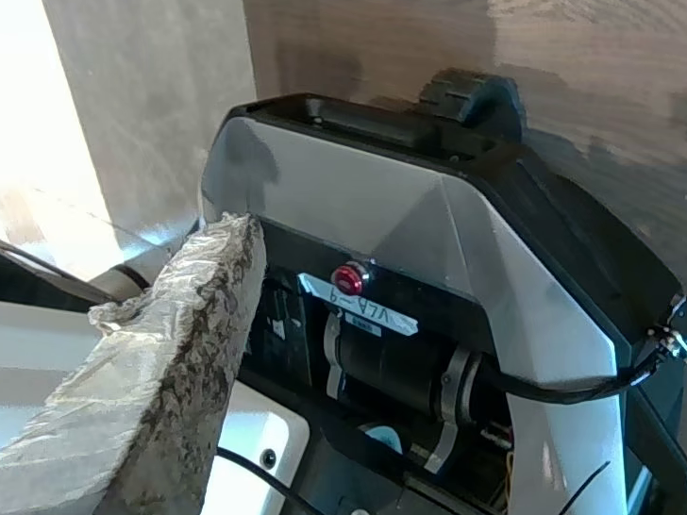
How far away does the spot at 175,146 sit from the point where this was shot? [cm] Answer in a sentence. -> From where the picture was taken, the spot at 175,146 is about 109.2 centimeters away.
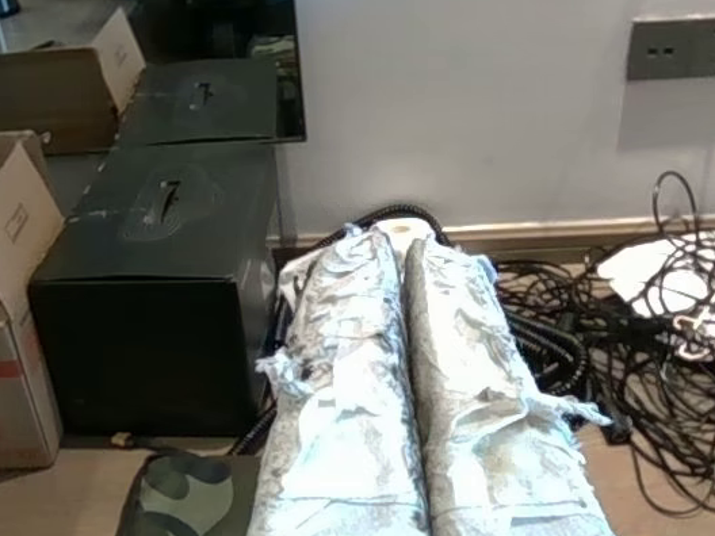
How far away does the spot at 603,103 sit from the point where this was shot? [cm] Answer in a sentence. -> From where the picture was taken, the spot at 603,103 is about 133.4 centimeters away.
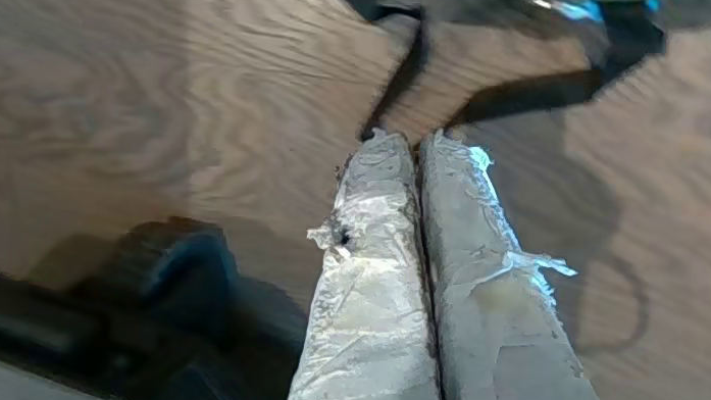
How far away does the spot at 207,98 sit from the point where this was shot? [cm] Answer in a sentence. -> From where the picture was taken, the spot at 207,98 is about 58.0 centimeters away.
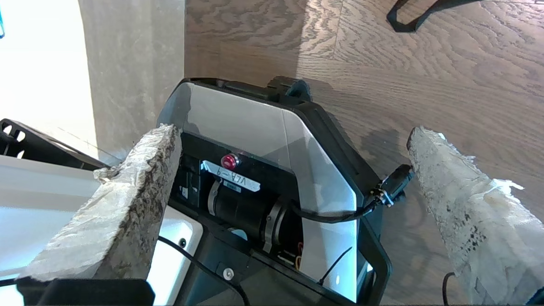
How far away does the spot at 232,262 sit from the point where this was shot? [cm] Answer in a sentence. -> From where the picture was taken, the spot at 232,262 is about 42.7 centimeters away.
